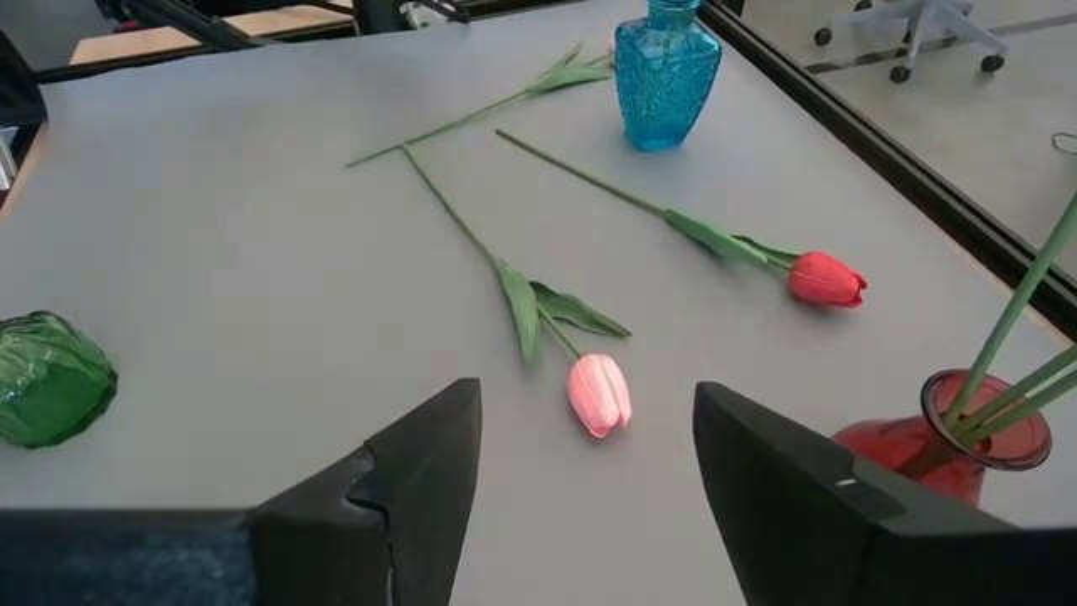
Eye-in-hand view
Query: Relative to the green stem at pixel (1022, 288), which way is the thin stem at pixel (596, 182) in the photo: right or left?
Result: left
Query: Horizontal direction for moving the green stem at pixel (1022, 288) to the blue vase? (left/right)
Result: left
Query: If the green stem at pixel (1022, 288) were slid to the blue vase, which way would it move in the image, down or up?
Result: up
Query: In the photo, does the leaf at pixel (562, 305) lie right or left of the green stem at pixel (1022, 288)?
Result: left
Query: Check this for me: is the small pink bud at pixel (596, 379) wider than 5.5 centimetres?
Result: nope
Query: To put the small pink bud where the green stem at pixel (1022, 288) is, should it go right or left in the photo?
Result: right
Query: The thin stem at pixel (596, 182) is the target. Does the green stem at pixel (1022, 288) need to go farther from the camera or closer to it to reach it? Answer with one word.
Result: farther
